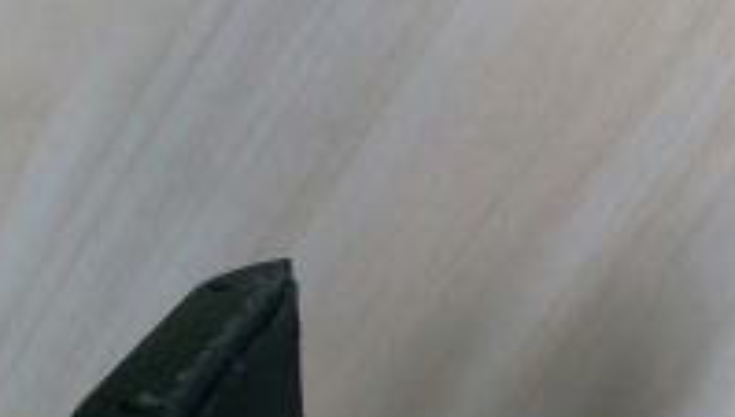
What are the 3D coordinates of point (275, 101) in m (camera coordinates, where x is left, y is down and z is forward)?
(0.015, -0.018, 0.145)

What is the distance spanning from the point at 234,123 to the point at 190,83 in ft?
0.035

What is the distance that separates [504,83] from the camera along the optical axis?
0.140m

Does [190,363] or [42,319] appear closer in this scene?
[190,363]

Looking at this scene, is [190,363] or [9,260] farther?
[9,260]

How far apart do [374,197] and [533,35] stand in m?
0.040

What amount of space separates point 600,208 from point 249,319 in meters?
0.074

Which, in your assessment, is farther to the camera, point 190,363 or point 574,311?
point 574,311

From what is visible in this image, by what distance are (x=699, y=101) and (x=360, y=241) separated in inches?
2.54

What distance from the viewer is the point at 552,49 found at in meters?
0.140

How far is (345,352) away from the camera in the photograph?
0.454 ft

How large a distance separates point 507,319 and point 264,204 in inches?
1.83

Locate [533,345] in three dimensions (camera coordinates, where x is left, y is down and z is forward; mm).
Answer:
(-29, 23, 134)

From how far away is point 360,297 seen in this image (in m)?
0.139

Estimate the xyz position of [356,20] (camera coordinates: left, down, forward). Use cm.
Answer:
(0.1, -3.3, 14.5)

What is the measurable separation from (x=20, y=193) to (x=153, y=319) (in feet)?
0.104

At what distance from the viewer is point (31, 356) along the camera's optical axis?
0.146 metres

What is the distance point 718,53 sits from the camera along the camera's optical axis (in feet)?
0.446

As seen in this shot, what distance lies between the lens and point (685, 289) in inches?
5.18

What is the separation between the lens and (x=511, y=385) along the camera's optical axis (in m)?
0.134

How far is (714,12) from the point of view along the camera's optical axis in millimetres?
137
